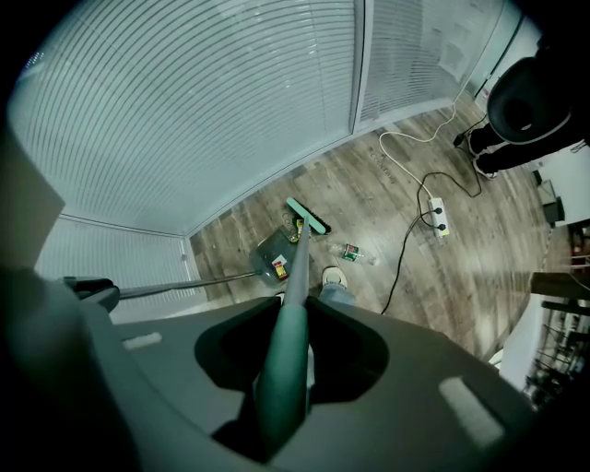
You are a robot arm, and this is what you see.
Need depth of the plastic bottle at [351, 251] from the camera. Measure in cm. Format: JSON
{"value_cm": 56.9}
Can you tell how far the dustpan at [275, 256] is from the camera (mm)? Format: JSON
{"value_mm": 697}
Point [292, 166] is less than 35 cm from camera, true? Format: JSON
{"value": false}
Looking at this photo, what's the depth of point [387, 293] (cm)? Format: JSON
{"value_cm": 56.0}
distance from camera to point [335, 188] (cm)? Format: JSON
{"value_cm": 68.1}
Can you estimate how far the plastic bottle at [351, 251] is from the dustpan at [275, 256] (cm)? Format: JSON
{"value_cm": 36.8}
